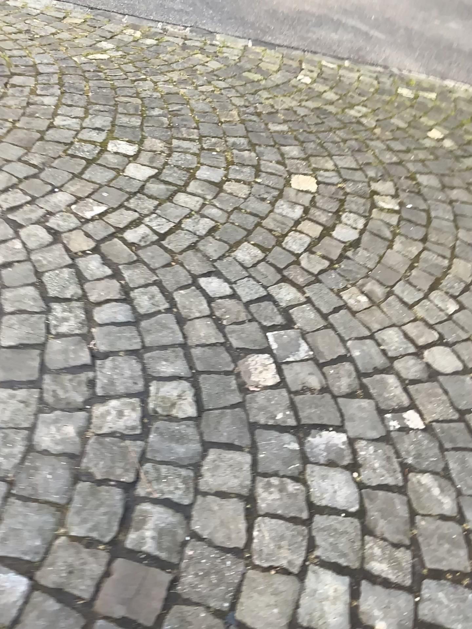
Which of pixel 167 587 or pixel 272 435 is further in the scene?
pixel 272 435

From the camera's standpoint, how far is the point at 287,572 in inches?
36.1

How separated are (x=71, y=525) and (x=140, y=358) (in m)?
0.40

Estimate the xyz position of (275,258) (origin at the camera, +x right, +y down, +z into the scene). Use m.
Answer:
(0.12, -0.15, 1.58)

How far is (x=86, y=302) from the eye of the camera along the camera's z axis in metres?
1.29

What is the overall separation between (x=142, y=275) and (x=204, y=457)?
557 mm

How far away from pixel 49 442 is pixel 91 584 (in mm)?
285

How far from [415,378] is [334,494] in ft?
1.41

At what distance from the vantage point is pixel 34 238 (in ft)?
4.66

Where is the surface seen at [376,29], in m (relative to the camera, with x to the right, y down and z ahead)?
(0.95, -1.88, 3.52)

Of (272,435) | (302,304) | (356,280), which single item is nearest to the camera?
(272,435)

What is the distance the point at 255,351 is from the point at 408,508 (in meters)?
0.48

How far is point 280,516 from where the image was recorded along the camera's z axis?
3.25ft

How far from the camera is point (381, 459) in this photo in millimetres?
1129

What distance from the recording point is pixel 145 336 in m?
1.25

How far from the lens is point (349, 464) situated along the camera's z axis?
111 centimetres

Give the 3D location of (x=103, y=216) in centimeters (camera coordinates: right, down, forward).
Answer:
(-39, -27, 155)

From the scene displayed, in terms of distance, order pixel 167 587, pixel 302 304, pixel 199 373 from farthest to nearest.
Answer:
pixel 302 304, pixel 199 373, pixel 167 587

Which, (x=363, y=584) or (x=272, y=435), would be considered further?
(x=272, y=435)

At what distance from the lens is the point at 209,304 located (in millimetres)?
1374

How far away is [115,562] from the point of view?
0.88 m

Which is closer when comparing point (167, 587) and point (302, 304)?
point (167, 587)

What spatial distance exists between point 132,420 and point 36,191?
86 centimetres
